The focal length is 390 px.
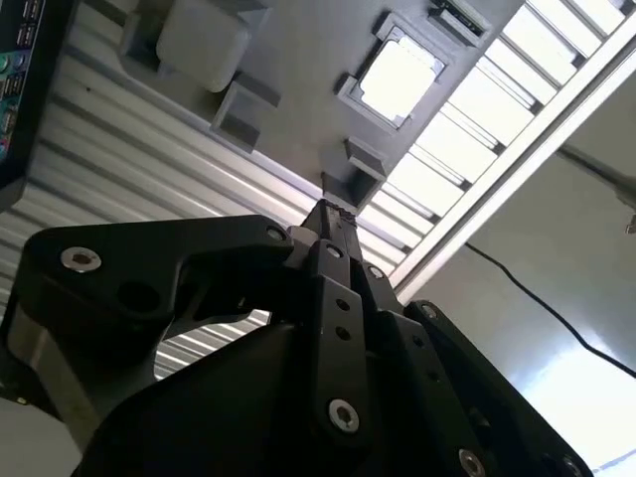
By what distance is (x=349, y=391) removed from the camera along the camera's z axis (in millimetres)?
69

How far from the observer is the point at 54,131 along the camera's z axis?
30.9 cm

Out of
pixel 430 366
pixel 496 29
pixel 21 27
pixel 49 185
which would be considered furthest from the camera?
pixel 49 185

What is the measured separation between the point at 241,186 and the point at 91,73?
138 mm

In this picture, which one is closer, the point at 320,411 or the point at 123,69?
the point at 320,411

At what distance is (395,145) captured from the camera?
312 millimetres

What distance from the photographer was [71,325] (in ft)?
0.219

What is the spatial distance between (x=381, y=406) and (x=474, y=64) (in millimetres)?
277

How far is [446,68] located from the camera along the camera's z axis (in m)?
0.275

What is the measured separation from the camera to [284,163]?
12.65 inches

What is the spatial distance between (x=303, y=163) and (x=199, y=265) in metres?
0.241

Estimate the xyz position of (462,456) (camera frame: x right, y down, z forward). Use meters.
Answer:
(0.024, 0.036, 0.064)

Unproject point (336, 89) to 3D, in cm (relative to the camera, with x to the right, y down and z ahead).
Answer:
(1.4, -11.0, 29.1)

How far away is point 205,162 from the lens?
0.326 meters

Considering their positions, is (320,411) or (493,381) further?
(493,381)

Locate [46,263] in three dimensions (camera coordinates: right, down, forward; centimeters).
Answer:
(-4.6, 0.4, 6.6)

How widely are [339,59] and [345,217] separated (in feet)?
0.563

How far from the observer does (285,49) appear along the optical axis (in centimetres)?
27.6

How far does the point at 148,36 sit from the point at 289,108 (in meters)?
0.105

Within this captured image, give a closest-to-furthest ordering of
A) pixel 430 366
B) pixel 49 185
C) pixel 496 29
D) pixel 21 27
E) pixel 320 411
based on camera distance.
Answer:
pixel 320 411
pixel 430 366
pixel 21 27
pixel 496 29
pixel 49 185

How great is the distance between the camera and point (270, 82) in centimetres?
28.7

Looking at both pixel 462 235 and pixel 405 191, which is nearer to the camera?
pixel 405 191

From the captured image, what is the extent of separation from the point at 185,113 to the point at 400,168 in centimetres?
17.9
